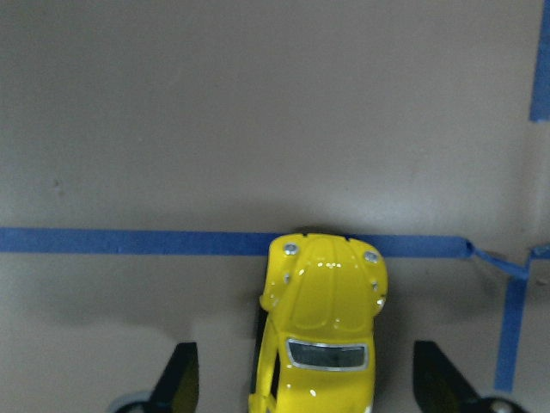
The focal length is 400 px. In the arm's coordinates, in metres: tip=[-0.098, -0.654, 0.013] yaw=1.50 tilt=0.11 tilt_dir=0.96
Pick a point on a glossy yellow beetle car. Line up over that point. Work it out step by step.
Glossy yellow beetle car: pixel (325, 288)
Spot straight below the gripper: (308, 350)
Gap right in the picture ≈ 0.005 m
Gap up in the picture ≈ 0.030 m
Picture right, in the arm's axes = (cos(yaw), sin(yaw)) = (cos(1.50), sin(1.50)) = (0.071, 0.997)
Picture up, in the arm's axes = (-sin(yaw), cos(yaw)) = (-0.997, 0.071)
Move = gap right · picture right + gap up · picture up = 0.005 · (0.071, 0.997) + 0.030 · (-0.997, 0.071) = (-0.030, 0.007) m
New position = tip + move = (-0.098, -0.654) + (-0.030, 0.007) = (-0.128, -0.647) m
Length of the move = √((-0.030)² + 0.007²) = 0.031 m
Lined up to begin with (within 0.02 m)? 0.031 ≥ 0.02, so no
